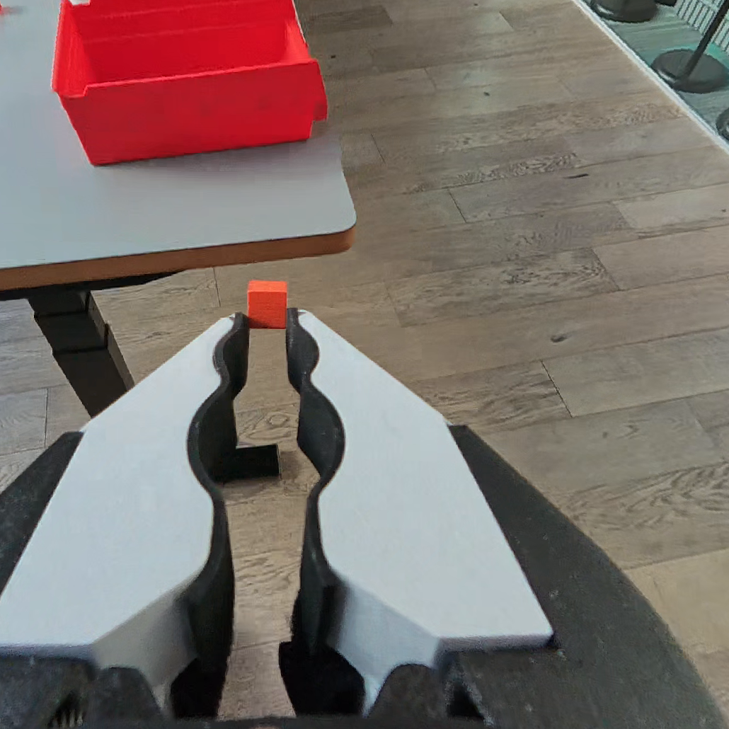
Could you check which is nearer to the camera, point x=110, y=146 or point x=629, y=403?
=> Point x=110, y=146.
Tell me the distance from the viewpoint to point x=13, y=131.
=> 66.0 cm.
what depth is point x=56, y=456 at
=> 8.3 cm.
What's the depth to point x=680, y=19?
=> 252.5 cm.
